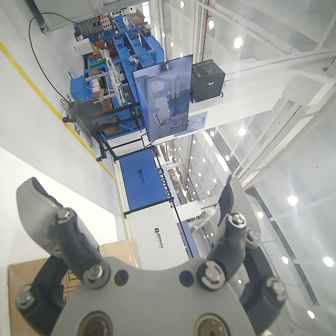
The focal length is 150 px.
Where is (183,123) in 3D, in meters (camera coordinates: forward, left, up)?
(3.069, -0.310, 0.874)

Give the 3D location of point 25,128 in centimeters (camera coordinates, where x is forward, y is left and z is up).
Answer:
(119.6, 125.8, 35.6)

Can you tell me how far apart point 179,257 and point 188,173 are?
413.9 centimetres

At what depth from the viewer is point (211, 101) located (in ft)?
11.621

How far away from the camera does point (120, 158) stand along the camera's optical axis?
13.342 ft

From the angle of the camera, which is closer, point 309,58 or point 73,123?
point 73,123

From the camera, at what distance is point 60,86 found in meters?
2.100

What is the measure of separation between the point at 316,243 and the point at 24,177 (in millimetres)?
6738

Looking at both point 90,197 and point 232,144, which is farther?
point 232,144

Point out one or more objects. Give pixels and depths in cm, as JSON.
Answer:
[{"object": "box", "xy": [24, 275], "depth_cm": 21.7}]

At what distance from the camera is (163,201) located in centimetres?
341.2

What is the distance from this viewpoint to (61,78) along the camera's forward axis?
220.4cm

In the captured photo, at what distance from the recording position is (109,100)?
108.73 inches

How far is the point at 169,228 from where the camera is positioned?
10.198 ft

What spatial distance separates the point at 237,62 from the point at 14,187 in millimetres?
4993

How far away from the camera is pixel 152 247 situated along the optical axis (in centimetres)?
295.5

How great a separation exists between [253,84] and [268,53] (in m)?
1.058
